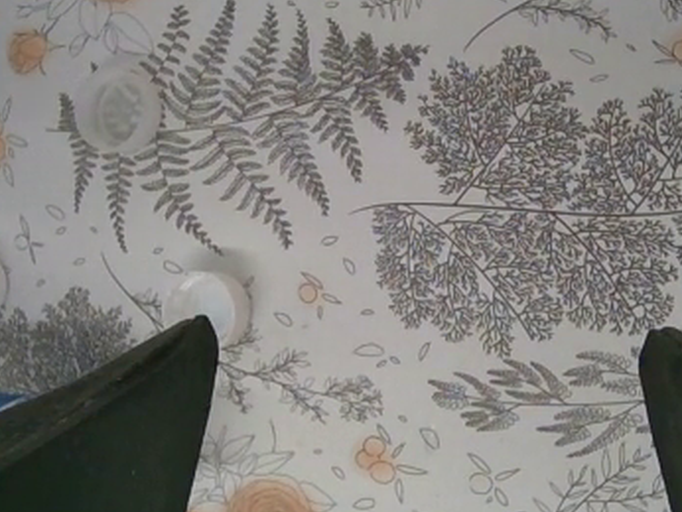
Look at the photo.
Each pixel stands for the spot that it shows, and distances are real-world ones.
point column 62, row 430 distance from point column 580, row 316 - 20.1 cm
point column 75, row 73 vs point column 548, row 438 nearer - point column 548, row 438
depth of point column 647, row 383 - 14.1 cm
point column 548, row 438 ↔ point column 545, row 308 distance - 4.6 cm
